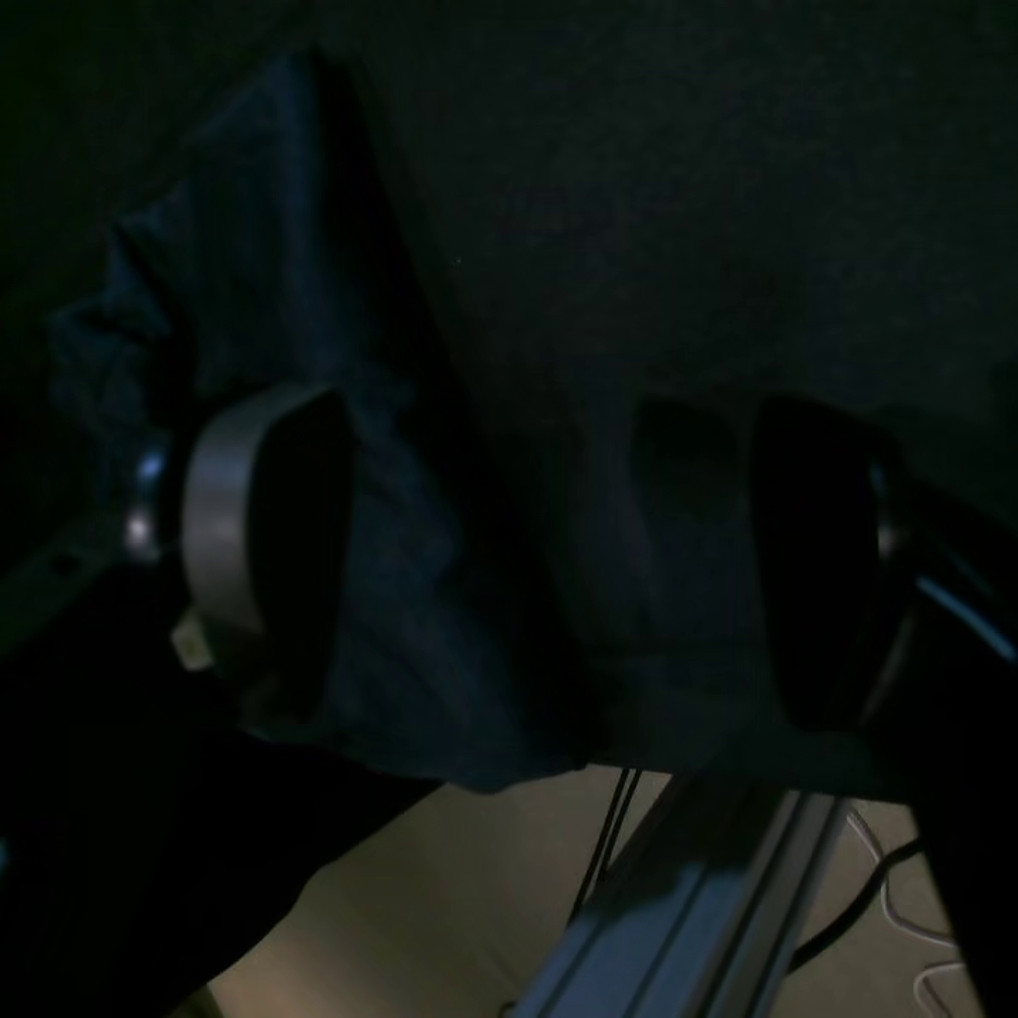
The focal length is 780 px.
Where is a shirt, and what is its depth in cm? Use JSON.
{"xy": [286, 282], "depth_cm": 23.5}
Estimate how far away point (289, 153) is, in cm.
22.2
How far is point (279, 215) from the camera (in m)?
0.229
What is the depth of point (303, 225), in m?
0.224
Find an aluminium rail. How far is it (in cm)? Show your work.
Pixel: (696, 892)
Endpoints: (608, 881), (792, 953)
Size in pixels = sqrt((792 - 608)**2 + (953 - 881)**2) = 198 px
Actual size ~ 8.3 cm
Depth = focal length * actual size / size in pixels = 780 * 8.3 / 198 = 32.7 cm
